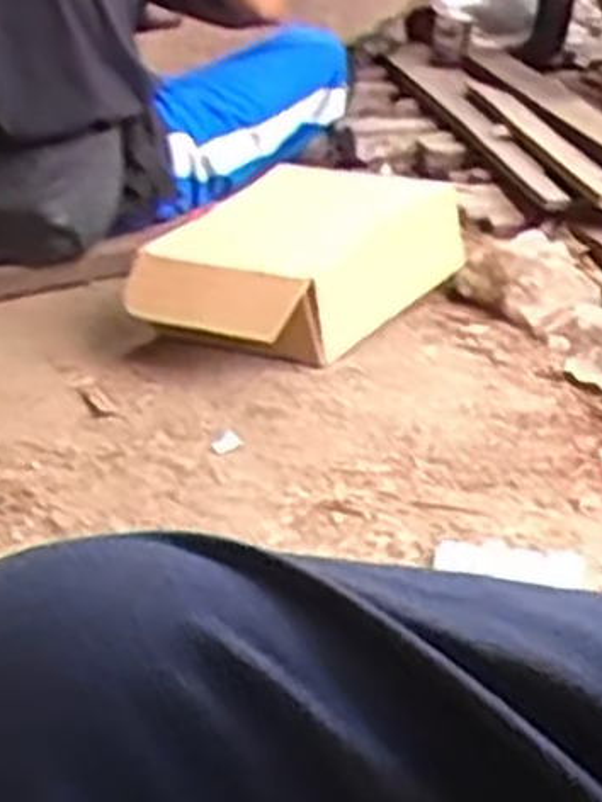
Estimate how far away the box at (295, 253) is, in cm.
141.2
